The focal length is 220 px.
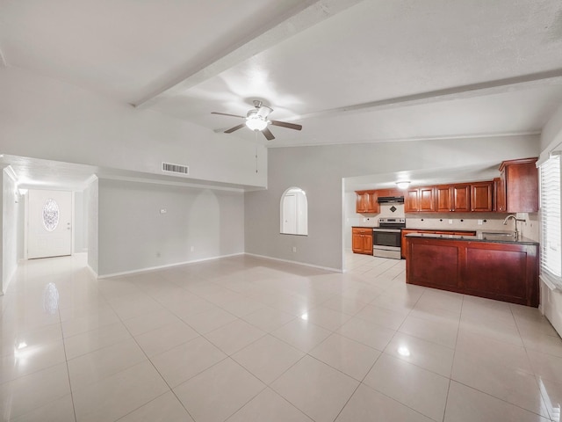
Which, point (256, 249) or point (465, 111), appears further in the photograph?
point (256, 249)

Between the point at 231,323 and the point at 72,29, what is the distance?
3429mm

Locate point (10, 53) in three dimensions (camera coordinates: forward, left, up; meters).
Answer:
(2.46, 3.08, 1.79)

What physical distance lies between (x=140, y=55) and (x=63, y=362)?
314cm

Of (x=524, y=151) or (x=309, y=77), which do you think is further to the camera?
(x=524, y=151)

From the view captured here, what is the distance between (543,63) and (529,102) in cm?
81

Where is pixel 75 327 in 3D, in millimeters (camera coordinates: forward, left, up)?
(2607, 2481, -1402)

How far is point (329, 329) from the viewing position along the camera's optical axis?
2557 millimetres

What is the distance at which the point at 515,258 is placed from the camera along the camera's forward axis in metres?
3.32

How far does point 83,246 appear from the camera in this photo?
7586mm

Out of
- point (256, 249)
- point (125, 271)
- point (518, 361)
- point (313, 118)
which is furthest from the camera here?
point (256, 249)

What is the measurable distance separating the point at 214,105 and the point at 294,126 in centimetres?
144

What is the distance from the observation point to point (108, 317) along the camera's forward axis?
9.30 feet

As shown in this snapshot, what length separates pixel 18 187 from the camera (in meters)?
5.83

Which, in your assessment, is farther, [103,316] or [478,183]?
[478,183]

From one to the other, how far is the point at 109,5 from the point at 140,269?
488 cm

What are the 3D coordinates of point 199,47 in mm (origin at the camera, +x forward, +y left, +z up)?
(2213, 831, 1666)

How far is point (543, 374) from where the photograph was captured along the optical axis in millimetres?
1818

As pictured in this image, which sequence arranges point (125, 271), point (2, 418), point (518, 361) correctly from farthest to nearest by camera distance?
point (125, 271)
point (518, 361)
point (2, 418)

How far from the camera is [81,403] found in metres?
1.54

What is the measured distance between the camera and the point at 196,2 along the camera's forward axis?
1.70 meters

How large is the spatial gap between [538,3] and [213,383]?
3.56 metres

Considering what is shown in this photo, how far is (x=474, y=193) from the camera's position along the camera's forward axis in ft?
18.1
